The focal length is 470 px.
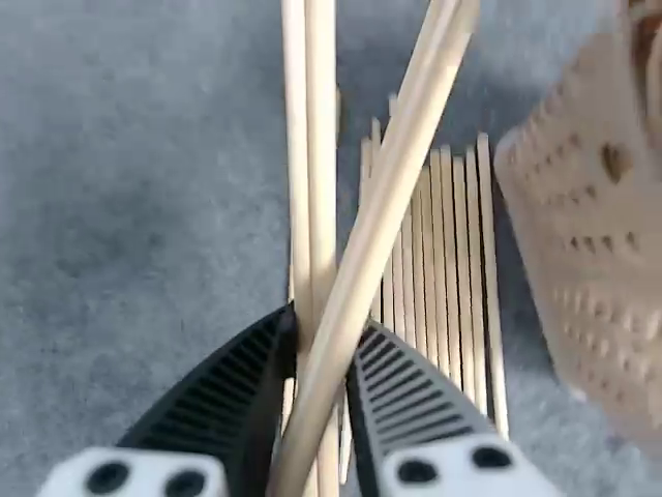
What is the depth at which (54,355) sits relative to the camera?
0.977ft

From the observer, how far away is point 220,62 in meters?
0.272

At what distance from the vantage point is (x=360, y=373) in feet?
0.333

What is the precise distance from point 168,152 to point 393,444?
0.244 meters

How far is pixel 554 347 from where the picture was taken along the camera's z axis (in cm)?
23.2

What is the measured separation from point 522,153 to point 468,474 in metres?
0.162

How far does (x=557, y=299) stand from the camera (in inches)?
8.36

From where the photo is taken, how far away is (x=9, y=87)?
301 millimetres

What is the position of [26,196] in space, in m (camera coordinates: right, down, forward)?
(-0.195, -0.034, 0.301)

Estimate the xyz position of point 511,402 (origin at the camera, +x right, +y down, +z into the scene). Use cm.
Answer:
(9.4, 7.9, 24.4)

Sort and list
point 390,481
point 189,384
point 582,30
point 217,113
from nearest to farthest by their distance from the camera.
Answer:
point 390,481, point 189,384, point 582,30, point 217,113

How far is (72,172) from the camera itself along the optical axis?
0.963 ft

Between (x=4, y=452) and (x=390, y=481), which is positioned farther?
(x=4, y=452)

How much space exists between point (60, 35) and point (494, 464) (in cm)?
33.7

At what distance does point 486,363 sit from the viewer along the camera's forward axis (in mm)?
245

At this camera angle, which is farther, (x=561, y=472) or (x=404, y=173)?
(x=561, y=472)

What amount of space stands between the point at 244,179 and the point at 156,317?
0.325ft

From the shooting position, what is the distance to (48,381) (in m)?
0.299

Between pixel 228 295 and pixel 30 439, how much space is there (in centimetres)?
16.6

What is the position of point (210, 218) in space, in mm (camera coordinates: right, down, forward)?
(-71, -18, 276)

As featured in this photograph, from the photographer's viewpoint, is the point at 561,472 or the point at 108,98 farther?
the point at 108,98

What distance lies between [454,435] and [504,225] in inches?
7.12

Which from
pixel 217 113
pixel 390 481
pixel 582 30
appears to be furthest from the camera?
pixel 217 113
